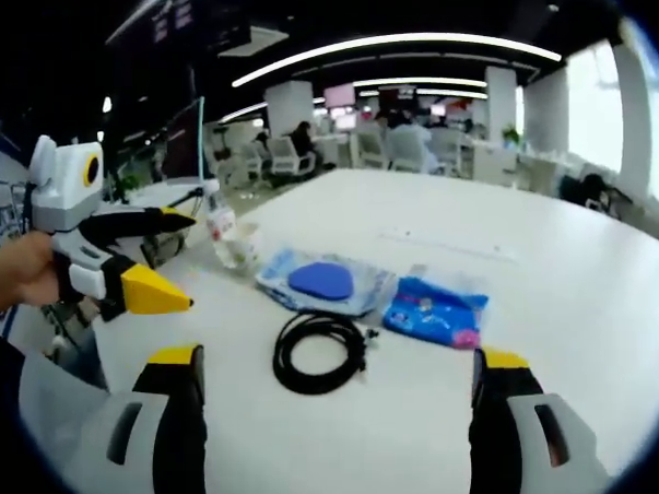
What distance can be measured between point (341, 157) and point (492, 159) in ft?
7.594

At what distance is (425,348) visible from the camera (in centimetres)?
24.3

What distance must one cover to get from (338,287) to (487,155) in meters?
3.008

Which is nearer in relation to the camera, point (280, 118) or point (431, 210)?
point (431, 210)

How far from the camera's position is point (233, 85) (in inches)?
158.07

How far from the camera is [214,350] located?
0.269 meters

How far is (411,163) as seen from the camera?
82.19 inches

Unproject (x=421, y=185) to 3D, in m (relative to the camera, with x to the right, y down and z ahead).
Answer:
(0.340, -0.230, 0.793)

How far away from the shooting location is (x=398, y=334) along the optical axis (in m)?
0.268

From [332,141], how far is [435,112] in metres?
3.147

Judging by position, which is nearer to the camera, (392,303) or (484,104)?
(392,303)

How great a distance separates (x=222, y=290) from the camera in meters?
0.386

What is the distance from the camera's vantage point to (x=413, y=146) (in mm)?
1995

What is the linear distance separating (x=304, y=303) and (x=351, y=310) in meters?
0.073

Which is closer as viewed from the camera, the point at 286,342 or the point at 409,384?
the point at 409,384

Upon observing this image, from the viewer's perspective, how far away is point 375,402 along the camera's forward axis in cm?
19.5

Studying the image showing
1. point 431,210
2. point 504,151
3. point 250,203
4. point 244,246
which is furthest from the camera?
point 250,203

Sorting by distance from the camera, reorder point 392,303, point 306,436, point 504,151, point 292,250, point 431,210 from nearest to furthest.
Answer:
point 306,436
point 392,303
point 292,250
point 431,210
point 504,151

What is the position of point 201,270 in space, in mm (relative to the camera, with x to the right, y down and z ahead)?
(-279, 51, 450)

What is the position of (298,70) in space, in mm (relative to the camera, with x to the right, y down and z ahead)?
(-735, -4071, 4181)

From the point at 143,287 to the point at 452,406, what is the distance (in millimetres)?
281

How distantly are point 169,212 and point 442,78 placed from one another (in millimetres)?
6092

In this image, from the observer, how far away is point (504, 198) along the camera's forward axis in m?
0.632
